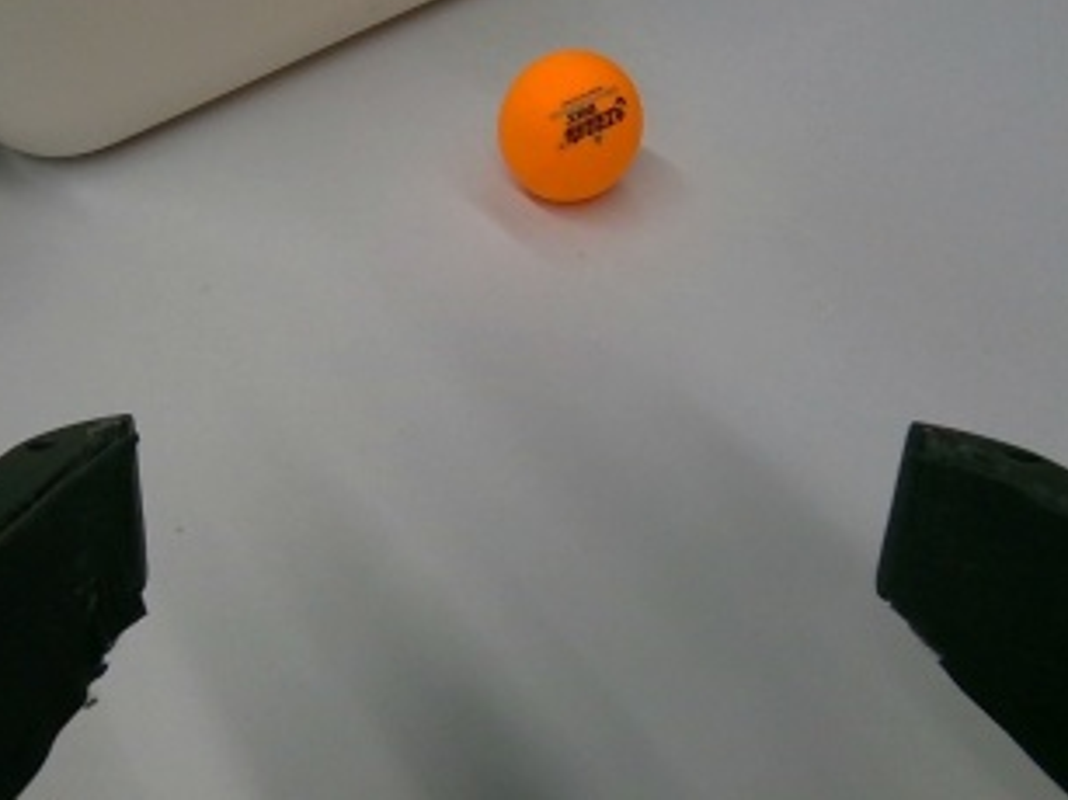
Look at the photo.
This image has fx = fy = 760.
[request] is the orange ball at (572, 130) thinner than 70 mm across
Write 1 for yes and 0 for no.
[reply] 1
